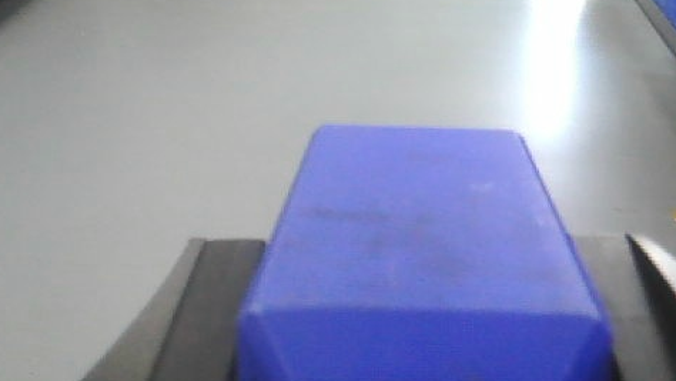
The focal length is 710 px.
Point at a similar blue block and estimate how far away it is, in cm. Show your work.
Location: (424, 318)
Edge pixels: (248, 291), (595, 291)
Size in the image = 595 - 248 = 347 px
Real size ~ 3.9 cm
Depth = focal length * real size / size in the image = 710 * 3.9 / 347 = 8.0 cm
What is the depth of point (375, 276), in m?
0.082
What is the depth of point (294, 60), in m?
2.452
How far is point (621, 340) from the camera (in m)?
0.085
